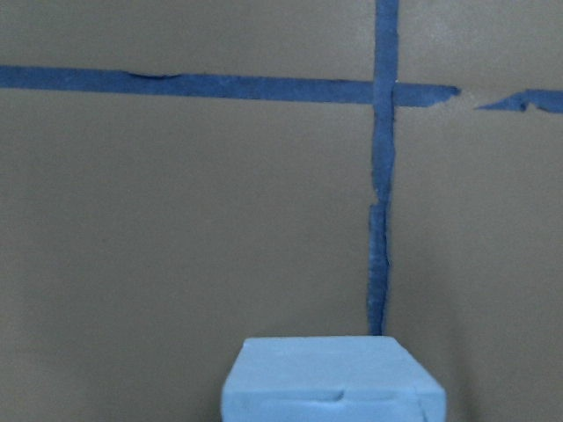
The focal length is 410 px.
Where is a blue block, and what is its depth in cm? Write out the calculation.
Location: (290, 378)
Opposite edges: (227, 379), (433, 379)
Span in pixels = 433 - 227 = 206 px
Real span ≈ 6.2 cm
Depth = focal length * real span / span in pixels = 410 * 6.2 / 206 = 12.3 cm
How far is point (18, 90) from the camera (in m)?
0.179
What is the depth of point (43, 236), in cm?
17.5
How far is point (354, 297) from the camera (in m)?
0.175
